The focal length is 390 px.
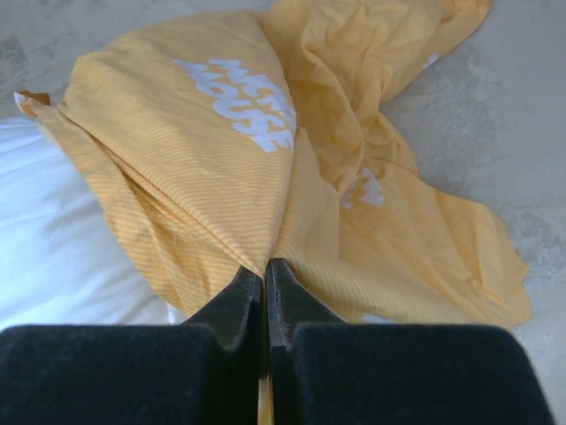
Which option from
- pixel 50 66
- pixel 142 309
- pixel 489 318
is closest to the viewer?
pixel 142 309

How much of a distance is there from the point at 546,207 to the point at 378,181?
7.20 inches

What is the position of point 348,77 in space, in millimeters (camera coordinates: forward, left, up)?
(383, -65, 133)

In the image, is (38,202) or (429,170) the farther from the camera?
(429,170)

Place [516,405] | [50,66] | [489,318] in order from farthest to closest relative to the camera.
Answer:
[50,66], [489,318], [516,405]

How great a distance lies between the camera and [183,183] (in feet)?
0.509

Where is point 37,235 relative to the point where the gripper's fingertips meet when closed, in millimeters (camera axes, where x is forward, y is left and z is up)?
(66, 135, 4)

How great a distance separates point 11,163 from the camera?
23.6 centimetres

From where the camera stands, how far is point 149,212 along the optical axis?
17.1cm

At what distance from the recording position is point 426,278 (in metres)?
0.321

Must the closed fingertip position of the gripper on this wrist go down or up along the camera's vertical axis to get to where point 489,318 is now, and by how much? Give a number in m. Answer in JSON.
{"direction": "down", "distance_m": 0.074}

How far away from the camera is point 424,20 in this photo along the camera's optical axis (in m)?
0.381

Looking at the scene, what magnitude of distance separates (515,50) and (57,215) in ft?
1.472

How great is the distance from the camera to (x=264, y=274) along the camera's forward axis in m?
0.119

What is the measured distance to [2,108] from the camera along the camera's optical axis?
52.4 cm

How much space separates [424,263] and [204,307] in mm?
269

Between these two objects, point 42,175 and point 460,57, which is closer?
point 42,175

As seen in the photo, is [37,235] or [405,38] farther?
[405,38]

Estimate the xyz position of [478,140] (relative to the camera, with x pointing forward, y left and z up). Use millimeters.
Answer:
(404, -202, 74)

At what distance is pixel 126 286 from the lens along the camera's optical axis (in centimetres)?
20.8

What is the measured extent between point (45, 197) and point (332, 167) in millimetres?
217

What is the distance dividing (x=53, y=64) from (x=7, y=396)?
1.985 feet

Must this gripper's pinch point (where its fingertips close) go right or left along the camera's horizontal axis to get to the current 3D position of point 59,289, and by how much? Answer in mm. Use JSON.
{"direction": "left", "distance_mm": 117}

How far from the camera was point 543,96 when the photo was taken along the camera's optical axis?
1.301 ft

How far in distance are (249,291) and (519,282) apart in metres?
0.362

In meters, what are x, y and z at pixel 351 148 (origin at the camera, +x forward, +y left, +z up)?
(0.343, -0.060, 0.056)

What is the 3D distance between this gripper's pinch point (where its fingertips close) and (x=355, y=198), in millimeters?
203
